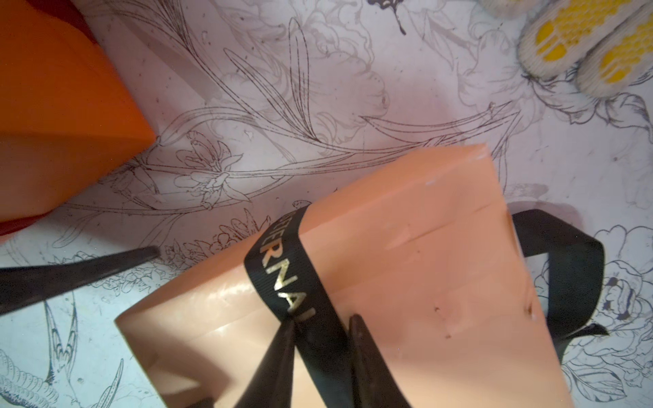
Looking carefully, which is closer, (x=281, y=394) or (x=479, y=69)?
(x=281, y=394)

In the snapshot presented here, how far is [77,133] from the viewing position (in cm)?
9.5

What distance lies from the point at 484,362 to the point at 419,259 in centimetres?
5.2

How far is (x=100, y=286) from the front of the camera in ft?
0.54

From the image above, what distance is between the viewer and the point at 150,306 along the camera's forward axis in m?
0.10

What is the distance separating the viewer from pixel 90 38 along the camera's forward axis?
0.12 m

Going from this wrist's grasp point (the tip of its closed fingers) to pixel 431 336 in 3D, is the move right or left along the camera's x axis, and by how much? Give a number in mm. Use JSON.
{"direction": "right", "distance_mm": 45}

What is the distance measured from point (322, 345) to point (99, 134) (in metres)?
0.13

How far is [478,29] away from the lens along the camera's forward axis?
0.419ft

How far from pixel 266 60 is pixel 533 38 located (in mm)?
147

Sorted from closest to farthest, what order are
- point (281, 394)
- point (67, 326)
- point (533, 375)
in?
point (281, 394)
point (533, 375)
point (67, 326)

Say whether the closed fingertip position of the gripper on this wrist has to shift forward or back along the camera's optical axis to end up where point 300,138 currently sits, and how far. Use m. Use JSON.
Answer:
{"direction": "forward", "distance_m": 0.046}

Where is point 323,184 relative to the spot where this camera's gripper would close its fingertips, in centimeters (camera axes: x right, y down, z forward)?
(0.1, -6.0, 5.2)

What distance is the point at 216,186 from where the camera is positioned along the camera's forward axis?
0.15m

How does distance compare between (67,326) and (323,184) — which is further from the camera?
(67,326)

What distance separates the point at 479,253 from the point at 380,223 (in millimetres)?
39

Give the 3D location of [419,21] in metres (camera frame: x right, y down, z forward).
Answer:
(0.055, -0.093, 0.128)

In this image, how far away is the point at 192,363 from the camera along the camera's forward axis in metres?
0.10

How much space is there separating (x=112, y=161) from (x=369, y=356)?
160 millimetres

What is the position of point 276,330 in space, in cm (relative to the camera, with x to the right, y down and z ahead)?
(-1.8, 4.9, 9.2)

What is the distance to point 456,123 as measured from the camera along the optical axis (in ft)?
0.46

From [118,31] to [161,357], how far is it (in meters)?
0.16

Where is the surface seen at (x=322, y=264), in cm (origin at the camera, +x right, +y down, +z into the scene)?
(0.1, 2.3, 8.6)

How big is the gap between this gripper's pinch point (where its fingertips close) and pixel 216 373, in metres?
0.05

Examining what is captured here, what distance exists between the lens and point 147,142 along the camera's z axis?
135 mm

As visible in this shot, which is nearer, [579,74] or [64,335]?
[579,74]

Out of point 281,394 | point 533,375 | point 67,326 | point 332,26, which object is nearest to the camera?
point 281,394
